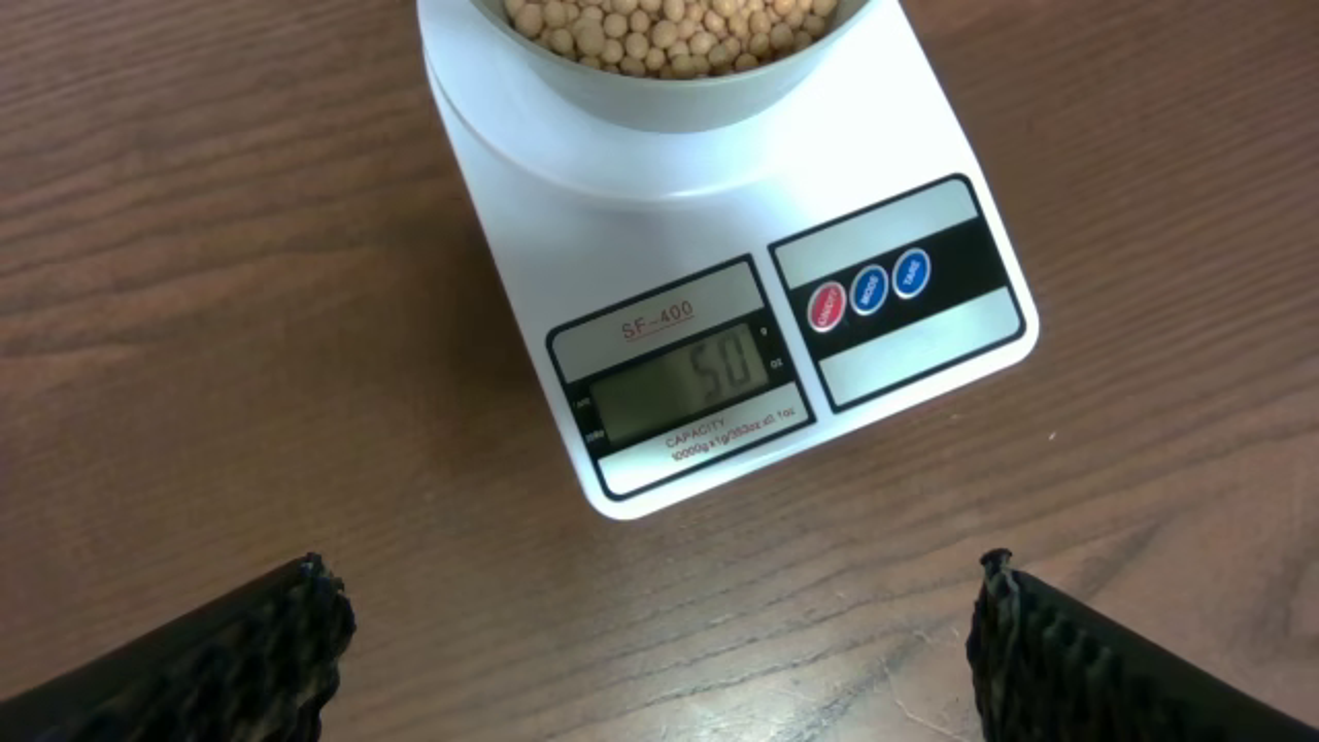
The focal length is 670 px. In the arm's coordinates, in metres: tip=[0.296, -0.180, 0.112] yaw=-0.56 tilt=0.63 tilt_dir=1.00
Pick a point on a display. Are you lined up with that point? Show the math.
Display: at (707, 372)
Going straight down, the gripper lands at: (657, 545)
Offset right in the image ≈ 0.014 m
Offset up in the image ≈ 0.053 m
Image right, in the arm's axes = (cos(yaw), sin(yaw)) = (cos(-0.56), sin(-0.56)) = (0.847, -0.531)
Image up, in the arm's axes = (-sin(yaw), cos(yaw)) = (0.531, 0.847)
Move = offset right × image right + offset up × image up = 0.014 × (0.847, -0.531) + 0.053 × (0.531, 0.847) = (0.040, 0.037) m
Target = tip + move = (0.296, -0.180) + (0.040, 0.037) = (0.336, -0.143) m
Length of the move = √(0.040² + 0.037²) = 0.054 m
Lined up (within 0.02 m)? 0.054 ≥ 0.02, so no
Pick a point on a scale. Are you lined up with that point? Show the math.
Scale: at (763, 279)
Going straight down, the gripper lands at: (657, 545)
Offset right in the image ≈ 0.032 m
Offset up in the image ≈ 0.081 m
Image right, in the arm's axes = (cos(yaw), sin(yaw)) = (cos(-0.56), sin(-0.56)) = (0.847, -0.531)
Image up, in the arm's axes = (-sin(yaw), cos(yaw)) = (0.531, 0.847)
Move = offset right × image right + offset up × image up = 0.032 × (0.847, -0.531) + 0.081 × (0.531, 0.847) = (0.070, 0.052) m
Target = tip + move = (0.296, -0.180) + (0.070, 0.052) = (0.366, -0.128) m
Length of the move = √(0.070² + 0.052²) = 0.087 m
Lined up (within 0.02 m)? 0.087 ≥ 0.02, so no
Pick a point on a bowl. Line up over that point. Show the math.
Bowl: at (674, 106)
Going straight down, the gripper lands at: (657, 545)
Offset right in the image ≈ 0.003 m
Offset up in the image ≈ 0.114 m
Image right, in the arm's axes = (cos(yaw), sin(yaw)) = (cos(-0.56), sin(-0.56)) = (0.847, -0.531)
Image up, in the arm's axes = (-sin(yaw), cos(yaw)) = (0.531, 0.847)
Move = offset right × image right + offset up × image up = 0.003 × (0.847, -0.531) + 0.114 × (0.531, 0.847) = (0.063, 0.095) m
Target = tip + move = (0.296, -0.180) + (0.063, 0.095) = (0.359, -0.085) m
Length of the move = √(0.063² + 0.095²) = 0.114 m
Lined up before moving (within 0.02 m)? 0.114 ≥ 0.02, so no
